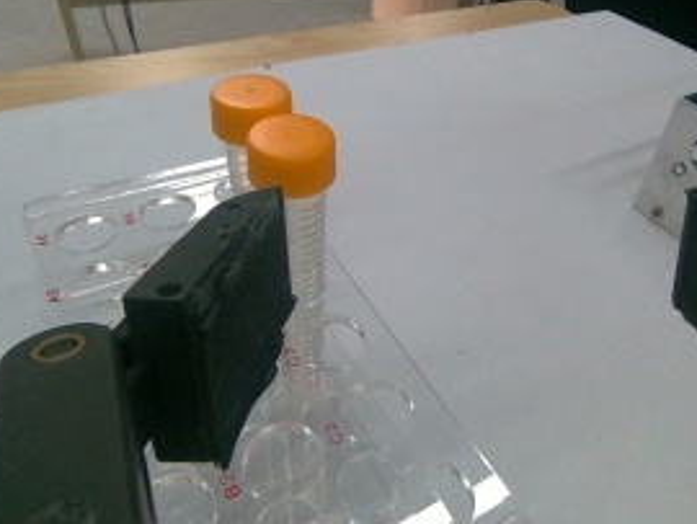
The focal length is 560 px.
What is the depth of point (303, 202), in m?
0.134
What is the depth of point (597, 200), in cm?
33.9
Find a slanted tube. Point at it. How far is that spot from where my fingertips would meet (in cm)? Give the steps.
Where the fingertips would meet: at (475, 224), depth ≈ 11.2 cm
Slanted tube: at (290, 140), depth ≈ 13.1 cm
Ahead = object depth − fingertip depth = 13.1 − 11.2 = 1.9 cm
Right of the fingertips ≈ -4.1 cm
Down from the fingertips ≈ -1.9 cm
Distance = √(ahead² + right² + down²) = √(1.9² + (-4.1)² + (-1.9)²) = 4.9 cm
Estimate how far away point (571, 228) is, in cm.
31.4
